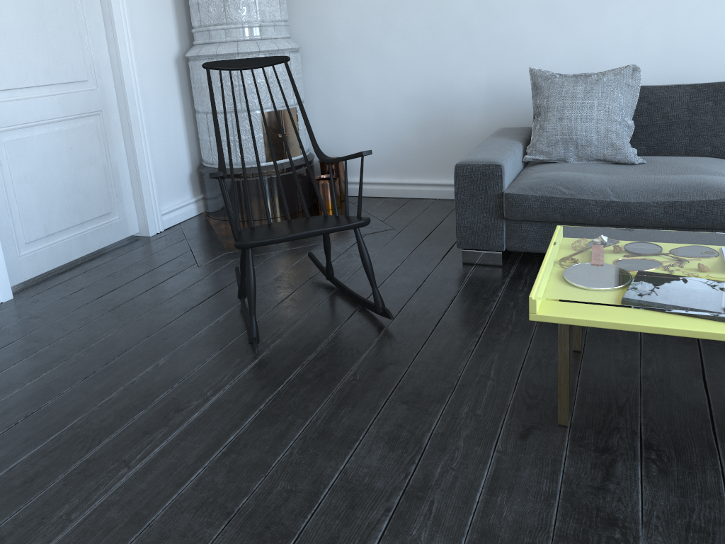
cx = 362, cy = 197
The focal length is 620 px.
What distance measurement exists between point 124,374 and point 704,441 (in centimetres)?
177

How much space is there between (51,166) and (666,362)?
114 inches

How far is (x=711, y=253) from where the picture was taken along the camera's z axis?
10.1m

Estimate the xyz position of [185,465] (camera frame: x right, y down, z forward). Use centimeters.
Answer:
(-47, 70, 164)

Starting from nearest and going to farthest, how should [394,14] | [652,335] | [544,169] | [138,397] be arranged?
[138,397] → [652,335] → [544,169] → [394,14]

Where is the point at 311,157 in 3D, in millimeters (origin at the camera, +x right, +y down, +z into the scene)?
(-338, -264, 4111)

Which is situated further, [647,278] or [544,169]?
[647,278]

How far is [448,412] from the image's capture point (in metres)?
1.78

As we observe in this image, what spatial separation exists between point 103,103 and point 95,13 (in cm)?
49

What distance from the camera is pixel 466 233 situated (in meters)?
2.84

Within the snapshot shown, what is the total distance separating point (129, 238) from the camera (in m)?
3.73

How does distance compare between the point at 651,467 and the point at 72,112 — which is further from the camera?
the point at 72,112

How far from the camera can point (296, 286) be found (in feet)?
9.15

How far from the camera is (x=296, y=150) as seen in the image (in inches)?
156

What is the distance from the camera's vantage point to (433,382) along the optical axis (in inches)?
76.2

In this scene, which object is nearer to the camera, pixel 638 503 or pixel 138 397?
pixel 638 503

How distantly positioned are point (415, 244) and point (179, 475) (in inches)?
72.8

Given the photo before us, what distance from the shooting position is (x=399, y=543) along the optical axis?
1.33 m

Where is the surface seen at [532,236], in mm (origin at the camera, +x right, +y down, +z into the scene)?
(745, 172, 2727)

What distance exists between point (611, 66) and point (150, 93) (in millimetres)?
2673

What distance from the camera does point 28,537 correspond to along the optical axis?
1430mm

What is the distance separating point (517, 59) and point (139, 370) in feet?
8.77

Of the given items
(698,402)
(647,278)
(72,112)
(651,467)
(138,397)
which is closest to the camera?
(651,467)
